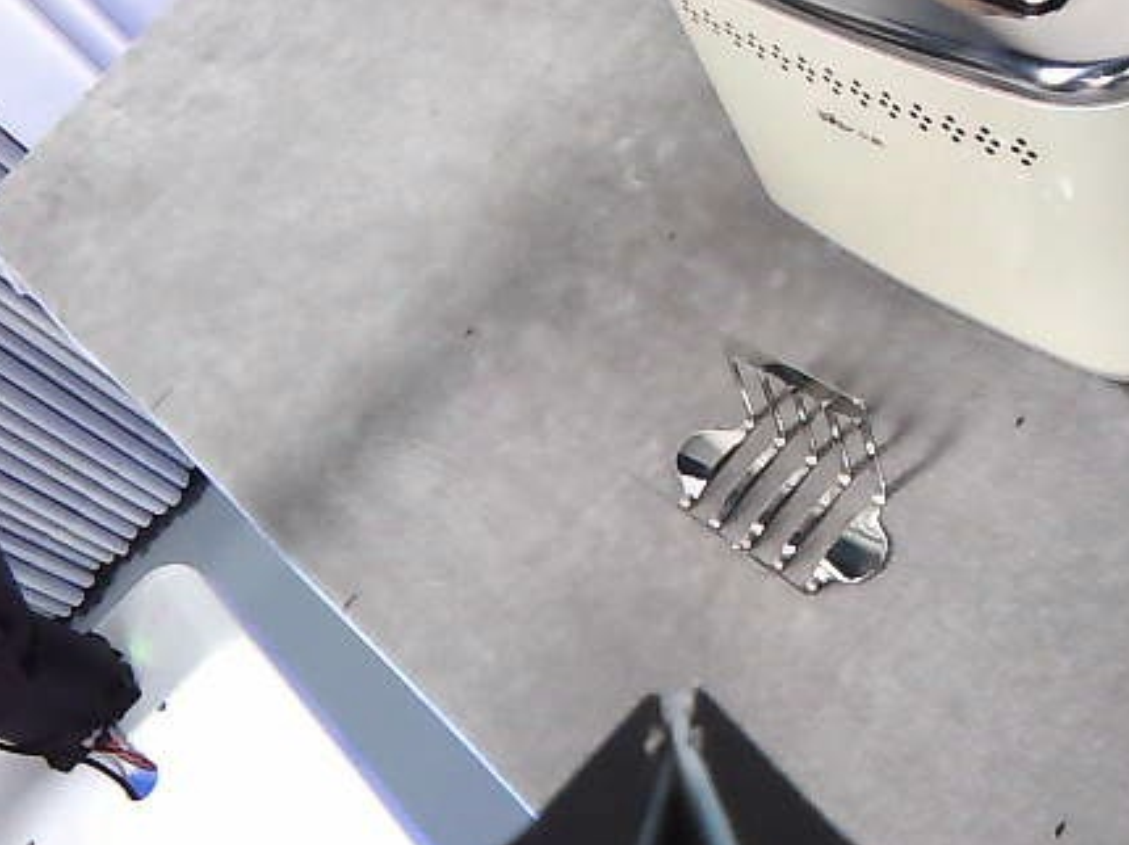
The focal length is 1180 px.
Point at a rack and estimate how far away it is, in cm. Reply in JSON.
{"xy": [788, 481], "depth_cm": 51.8}
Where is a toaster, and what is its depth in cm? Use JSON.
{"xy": [1051, 161], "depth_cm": 36.3}
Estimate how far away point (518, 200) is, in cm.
66.8
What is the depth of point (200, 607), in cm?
61.9
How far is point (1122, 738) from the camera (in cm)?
42.1
